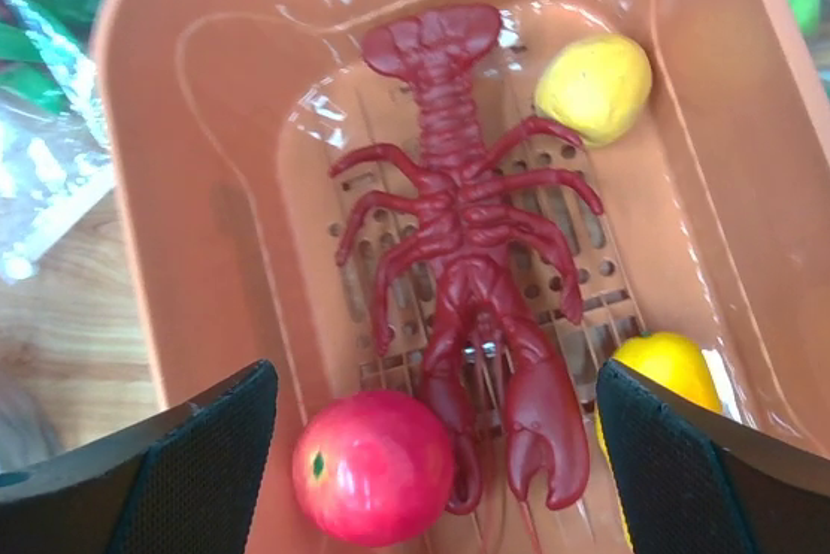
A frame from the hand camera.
- Give the straight-line distance between the red lobster at pixel x=429, y=50 and the tool tip. Reply in plain English.
- My estimate: 9.2in.
- is the gripper right of the red ball at pixel x=373, y=460
- yes
- How far is it, along the gripper's heading, from the fingertips to the red ball at pixel x=373, y=460? Reply in plain English.
- 1.4in more.
